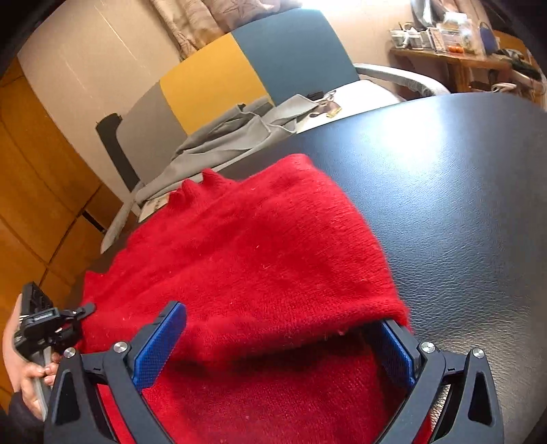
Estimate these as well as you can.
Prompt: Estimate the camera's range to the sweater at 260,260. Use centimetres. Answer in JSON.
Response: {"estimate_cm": 14.7}

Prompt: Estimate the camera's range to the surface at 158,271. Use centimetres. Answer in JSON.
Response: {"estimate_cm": 22.0}

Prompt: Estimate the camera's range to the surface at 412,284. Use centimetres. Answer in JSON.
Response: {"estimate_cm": 11.5}

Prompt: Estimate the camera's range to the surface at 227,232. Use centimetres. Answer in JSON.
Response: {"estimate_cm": 18.7}

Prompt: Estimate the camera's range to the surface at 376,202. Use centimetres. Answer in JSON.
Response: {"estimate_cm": 16.9}

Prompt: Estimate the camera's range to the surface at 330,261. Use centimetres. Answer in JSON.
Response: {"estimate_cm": 11.2}

